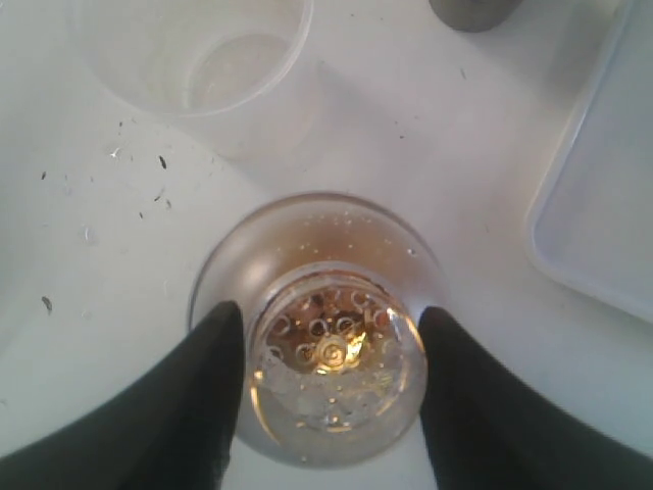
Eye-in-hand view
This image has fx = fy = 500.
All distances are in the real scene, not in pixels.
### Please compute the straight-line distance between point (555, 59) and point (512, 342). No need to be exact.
The distance is about 0.18 m.

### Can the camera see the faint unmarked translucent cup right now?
Yep

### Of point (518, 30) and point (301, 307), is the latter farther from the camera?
Nope

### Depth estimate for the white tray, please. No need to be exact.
Approximately 0.31 m.

